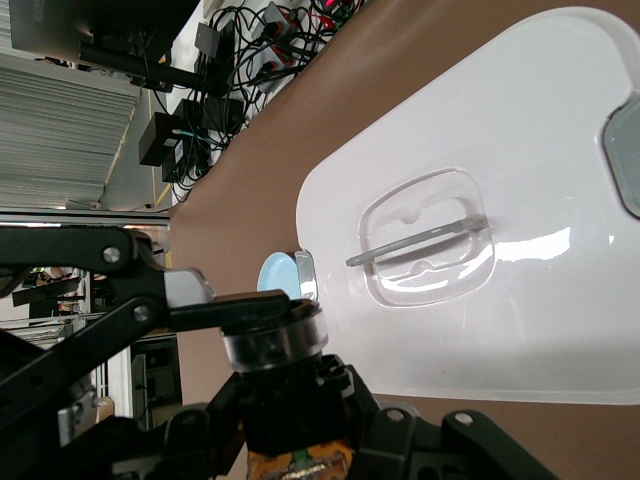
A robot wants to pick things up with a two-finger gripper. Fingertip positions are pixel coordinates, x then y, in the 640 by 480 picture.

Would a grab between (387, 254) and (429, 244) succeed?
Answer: No

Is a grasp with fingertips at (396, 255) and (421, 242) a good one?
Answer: No

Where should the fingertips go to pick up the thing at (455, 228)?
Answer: [[404, 232], [411, 266]]

